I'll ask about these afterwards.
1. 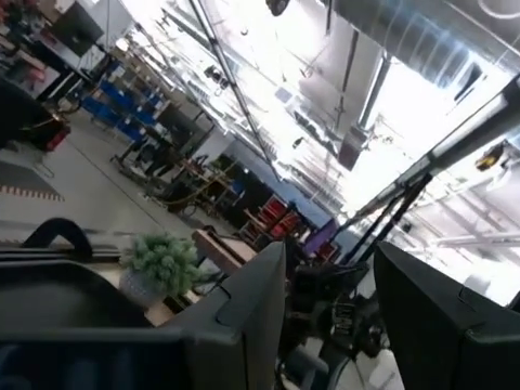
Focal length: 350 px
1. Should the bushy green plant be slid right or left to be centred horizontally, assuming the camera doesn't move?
right
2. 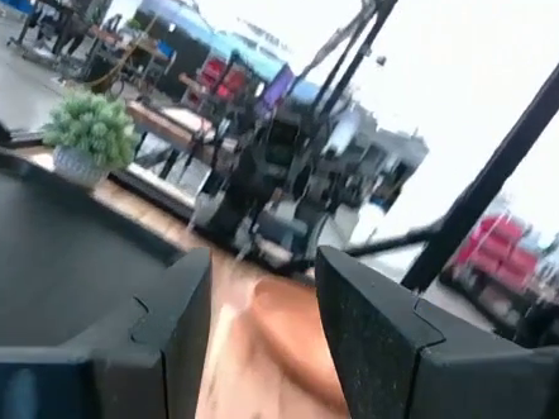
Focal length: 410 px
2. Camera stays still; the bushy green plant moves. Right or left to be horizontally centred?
right
